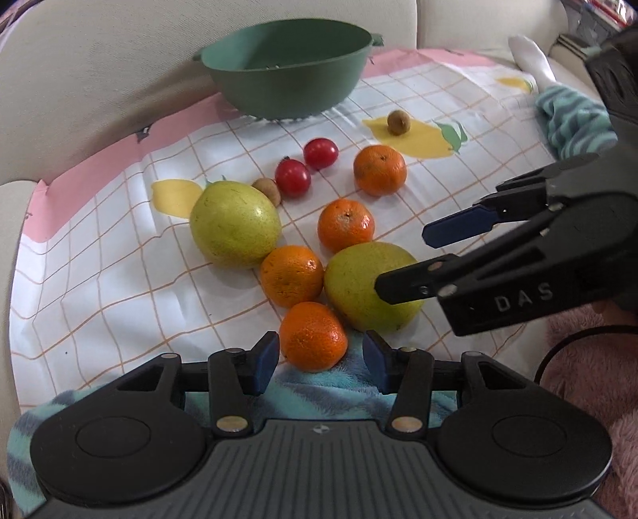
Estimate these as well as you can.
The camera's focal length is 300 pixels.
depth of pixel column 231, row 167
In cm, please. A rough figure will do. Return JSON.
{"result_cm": 28}

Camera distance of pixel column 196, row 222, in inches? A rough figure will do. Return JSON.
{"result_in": 8}

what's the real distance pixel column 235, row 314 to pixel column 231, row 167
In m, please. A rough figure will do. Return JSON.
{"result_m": 0.15}

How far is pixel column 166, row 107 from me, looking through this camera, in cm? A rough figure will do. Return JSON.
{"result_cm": 35}

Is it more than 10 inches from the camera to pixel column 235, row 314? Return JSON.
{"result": false}

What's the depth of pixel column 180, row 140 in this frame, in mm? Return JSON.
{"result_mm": 295}

